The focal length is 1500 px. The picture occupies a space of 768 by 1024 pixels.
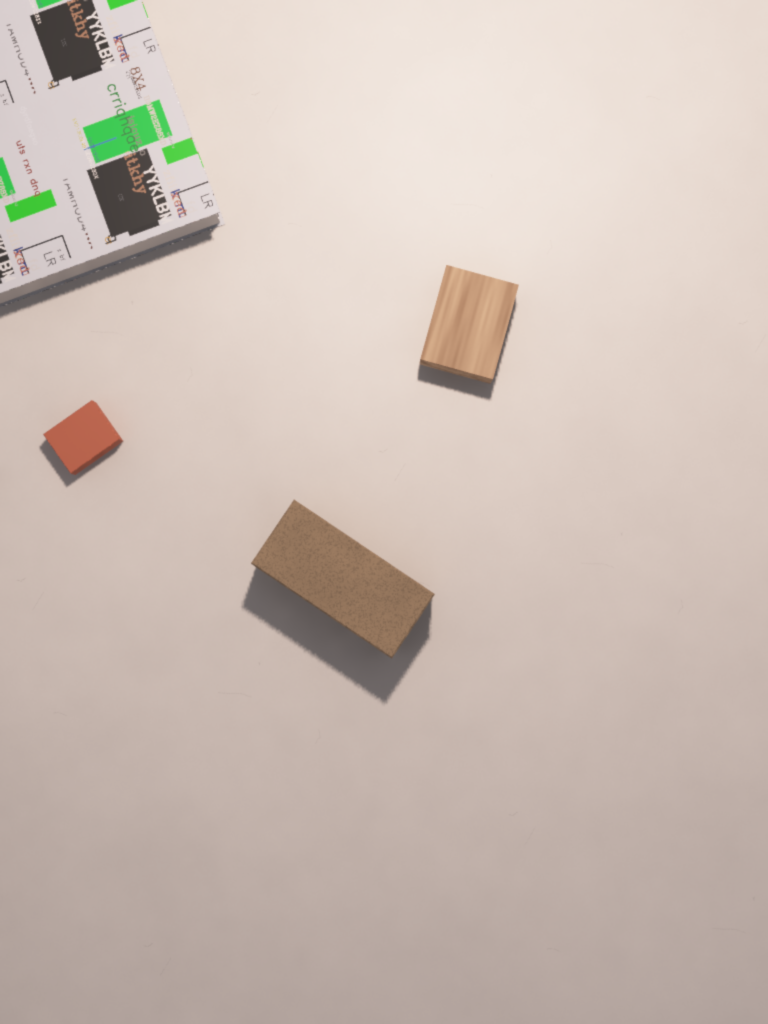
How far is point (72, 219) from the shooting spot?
743 millimetres

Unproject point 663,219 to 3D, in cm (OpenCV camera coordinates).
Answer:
(14.4, -15.0, 77.0)

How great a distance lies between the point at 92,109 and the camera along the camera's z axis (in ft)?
2.45

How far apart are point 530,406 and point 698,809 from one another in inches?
8.73

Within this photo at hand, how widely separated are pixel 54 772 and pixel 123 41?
0.37m

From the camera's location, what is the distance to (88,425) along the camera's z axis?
2.474 feet

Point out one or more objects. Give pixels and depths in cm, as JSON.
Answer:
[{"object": "box", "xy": [342, 578], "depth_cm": 72.7}]

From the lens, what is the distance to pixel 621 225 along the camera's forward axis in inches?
30.31

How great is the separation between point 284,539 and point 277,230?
6.45 inches

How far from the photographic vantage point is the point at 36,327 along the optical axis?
30.24 inches

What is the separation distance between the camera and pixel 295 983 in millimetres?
756

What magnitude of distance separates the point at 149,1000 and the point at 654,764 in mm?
282

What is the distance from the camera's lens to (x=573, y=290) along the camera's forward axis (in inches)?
30.26

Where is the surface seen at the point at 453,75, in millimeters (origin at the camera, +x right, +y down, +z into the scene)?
(36, -225, 773)

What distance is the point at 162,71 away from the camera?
746 mm
